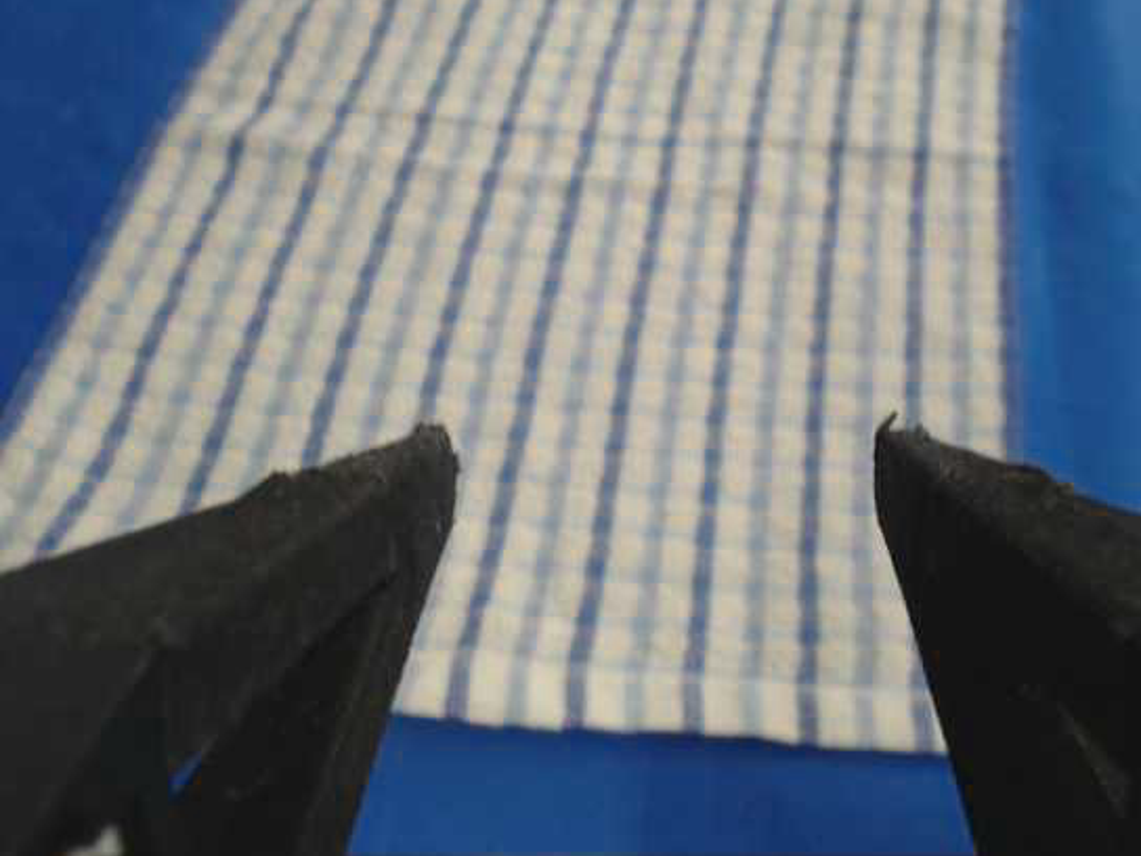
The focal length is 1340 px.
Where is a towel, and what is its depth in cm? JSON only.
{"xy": [628, 225], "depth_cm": 40.2}
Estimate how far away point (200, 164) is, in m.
0.413
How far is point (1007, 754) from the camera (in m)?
0.128
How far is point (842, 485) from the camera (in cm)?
34.6
